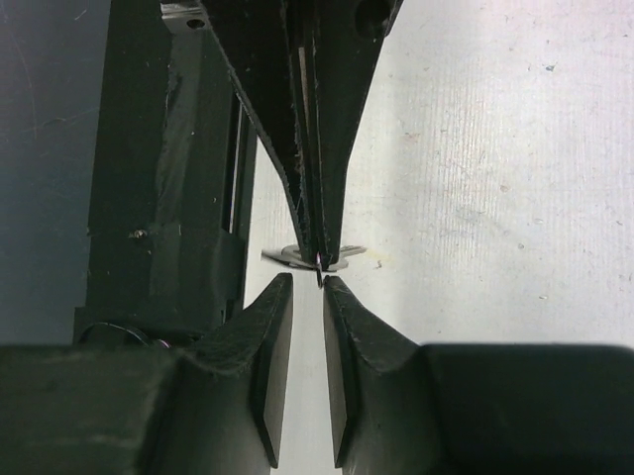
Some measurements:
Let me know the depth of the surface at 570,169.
About 27.4 centimetres.

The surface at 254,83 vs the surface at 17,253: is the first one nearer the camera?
Yes.

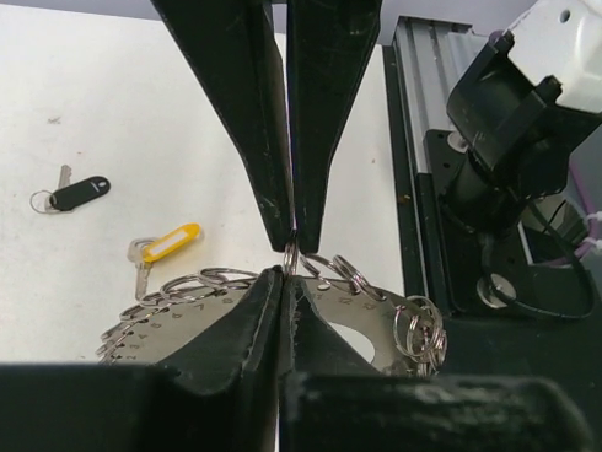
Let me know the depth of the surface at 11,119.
About 43.9 centimetres.

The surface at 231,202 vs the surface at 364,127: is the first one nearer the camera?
Yes.

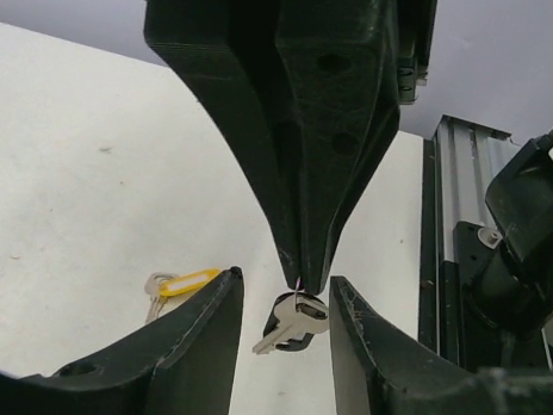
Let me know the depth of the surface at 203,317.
About 10.2 centimetres.

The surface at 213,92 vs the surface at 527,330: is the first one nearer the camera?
Yes.

